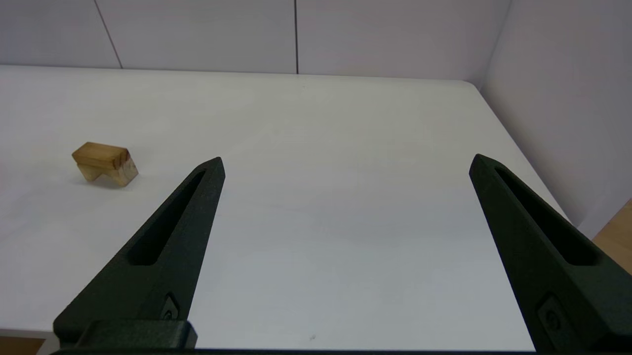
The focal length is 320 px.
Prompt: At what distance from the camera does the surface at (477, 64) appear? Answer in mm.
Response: It's 649 mm away.

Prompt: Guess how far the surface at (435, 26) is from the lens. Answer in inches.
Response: Somewhere near 23.8 in.

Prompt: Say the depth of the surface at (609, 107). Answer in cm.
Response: It's roughly 35.7 cm from the lens.

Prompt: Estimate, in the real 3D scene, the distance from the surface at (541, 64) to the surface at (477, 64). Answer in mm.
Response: roughly 183 mm

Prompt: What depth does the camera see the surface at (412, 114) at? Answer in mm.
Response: Maybe 569 mm.

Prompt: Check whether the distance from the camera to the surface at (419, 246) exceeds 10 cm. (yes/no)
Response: Yes

